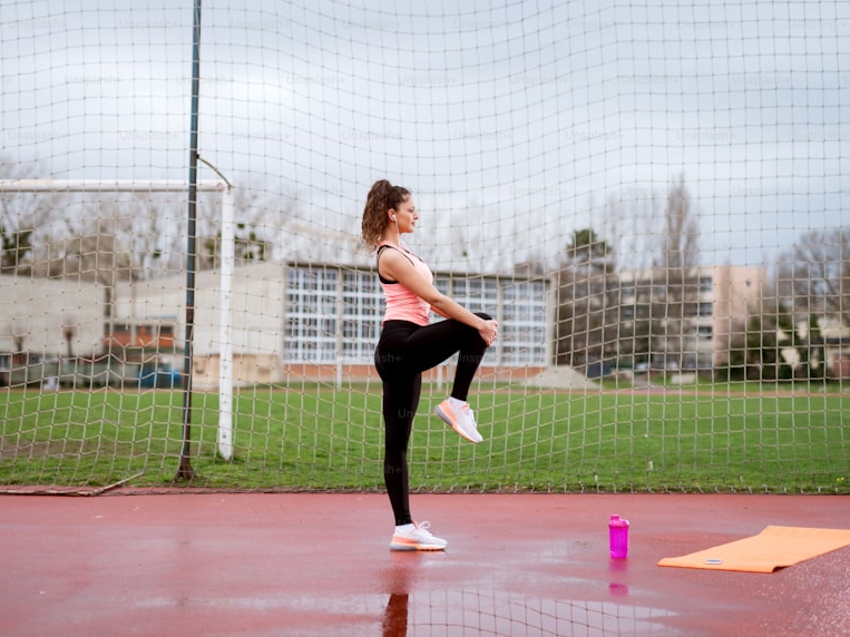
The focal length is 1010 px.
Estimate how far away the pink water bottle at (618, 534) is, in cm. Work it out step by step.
Edges: (618, 515), (616, 559)
True span ≈ 20.6 cm
Span in the image = √((618 − 616)² + (559 − 515)²) = 44 px
Depth = focal length × true span / span in the image = 1010 × 20.6 / 44 = 472.9 cm
